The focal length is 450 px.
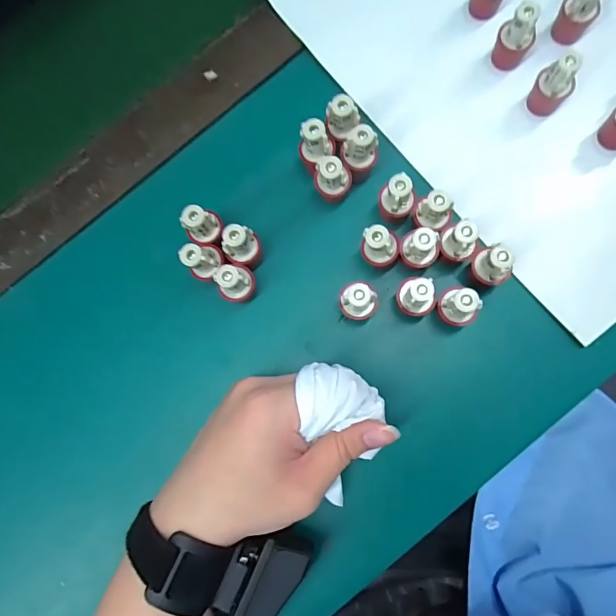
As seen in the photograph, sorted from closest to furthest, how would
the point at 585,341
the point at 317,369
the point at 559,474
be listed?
the point at 317,369 → the point at 585,341 → the point at 559,474

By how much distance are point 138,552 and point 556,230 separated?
316mm

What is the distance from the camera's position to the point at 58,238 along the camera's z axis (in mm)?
325

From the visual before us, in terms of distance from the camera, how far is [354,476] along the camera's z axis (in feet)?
0.937

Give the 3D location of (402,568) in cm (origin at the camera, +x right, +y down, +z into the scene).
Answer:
(7.8, 21.4, 36.7)

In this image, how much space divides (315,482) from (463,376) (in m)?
0.122

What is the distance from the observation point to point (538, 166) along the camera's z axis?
0.990 feet

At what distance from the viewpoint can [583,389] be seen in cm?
27.3

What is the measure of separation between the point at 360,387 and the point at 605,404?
0.266 meters

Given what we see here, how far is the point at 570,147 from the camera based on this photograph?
0.988 ft

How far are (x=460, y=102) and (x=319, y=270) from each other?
156 millimetres

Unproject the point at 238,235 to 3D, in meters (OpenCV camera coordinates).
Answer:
(-0.042, -0.044, 0.269)

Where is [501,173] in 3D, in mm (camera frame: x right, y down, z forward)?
(131, -92, 304)

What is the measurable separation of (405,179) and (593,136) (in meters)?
0.142

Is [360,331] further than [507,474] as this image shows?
No

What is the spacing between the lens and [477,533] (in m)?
0.345

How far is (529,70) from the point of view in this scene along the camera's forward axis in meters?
0.309

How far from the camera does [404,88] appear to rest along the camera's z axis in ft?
1.056

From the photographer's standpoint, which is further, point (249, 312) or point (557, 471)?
point (557, 471)

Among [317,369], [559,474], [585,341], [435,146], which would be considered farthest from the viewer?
[559,474]

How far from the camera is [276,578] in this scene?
246mm

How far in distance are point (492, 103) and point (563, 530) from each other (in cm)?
31.2

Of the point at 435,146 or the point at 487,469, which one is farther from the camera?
the point at 435,146
